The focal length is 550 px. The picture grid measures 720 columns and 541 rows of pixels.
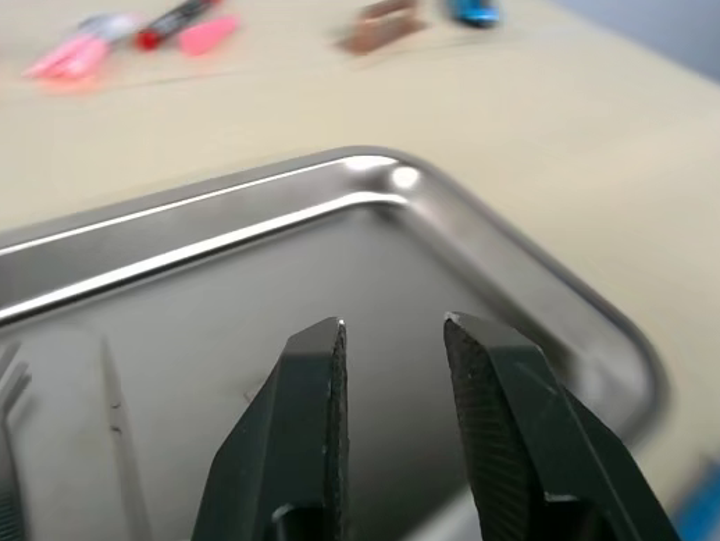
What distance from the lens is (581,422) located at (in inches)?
2.66

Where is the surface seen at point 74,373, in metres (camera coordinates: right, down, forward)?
(-0.108, 0.039, 0.203)

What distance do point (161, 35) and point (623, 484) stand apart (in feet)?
1.53

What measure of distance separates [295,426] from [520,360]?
0.03m

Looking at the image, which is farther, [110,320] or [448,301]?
[448,301]

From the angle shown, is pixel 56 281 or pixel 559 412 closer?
pixel 559 412

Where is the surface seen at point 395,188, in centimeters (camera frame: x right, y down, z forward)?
(2.0, -4.7, 32.0)

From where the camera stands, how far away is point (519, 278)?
0.939ft

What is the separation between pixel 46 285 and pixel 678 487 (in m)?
0.27

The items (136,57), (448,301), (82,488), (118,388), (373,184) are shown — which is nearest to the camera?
(82,488)

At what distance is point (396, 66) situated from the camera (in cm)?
48.9

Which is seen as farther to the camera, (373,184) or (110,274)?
(373,184)

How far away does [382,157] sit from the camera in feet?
1.06

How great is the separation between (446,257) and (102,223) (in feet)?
0.57

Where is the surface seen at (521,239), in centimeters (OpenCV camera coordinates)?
(8.6, -1.6, 29.5)

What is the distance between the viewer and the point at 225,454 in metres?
0.07

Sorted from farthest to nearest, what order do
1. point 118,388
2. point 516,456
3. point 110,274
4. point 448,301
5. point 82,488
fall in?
point 448,301 → point 110,274 → point 118,388 → point 82,488 → point 516,456

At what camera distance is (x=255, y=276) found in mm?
255

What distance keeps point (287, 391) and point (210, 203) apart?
20.4cm

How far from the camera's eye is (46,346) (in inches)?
8.12

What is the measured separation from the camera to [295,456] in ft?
0.20

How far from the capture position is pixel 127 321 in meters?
0.22

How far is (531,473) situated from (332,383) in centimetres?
2.7
